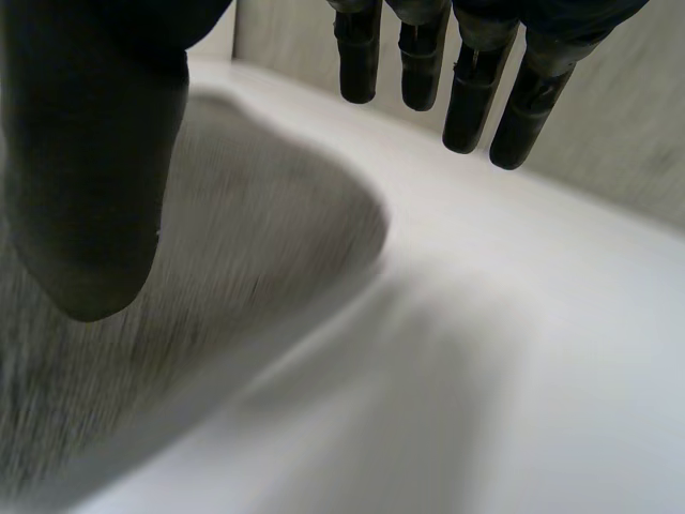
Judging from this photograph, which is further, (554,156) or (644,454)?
(554,156)

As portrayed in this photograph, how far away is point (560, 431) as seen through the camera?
0.23m

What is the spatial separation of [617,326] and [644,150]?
30.3 centimetres

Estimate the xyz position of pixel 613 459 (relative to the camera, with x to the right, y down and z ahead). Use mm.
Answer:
(145, 109, 220)

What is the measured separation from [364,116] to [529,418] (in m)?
0.53

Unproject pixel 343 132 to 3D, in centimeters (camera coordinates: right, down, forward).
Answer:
(0.6, -15.7, 54.7)

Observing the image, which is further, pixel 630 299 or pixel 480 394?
pixel 630 299

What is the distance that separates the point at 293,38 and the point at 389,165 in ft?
1.49

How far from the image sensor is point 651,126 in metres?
0.49

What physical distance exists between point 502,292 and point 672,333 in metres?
0.13

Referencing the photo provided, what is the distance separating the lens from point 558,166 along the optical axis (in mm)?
565

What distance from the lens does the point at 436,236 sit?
36.7 centimetres

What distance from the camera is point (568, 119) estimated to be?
1.776ft

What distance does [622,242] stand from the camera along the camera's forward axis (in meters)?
0.44

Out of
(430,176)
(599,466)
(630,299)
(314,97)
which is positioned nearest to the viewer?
(599,466)

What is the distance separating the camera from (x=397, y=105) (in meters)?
0.69

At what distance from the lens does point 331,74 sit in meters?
0.75
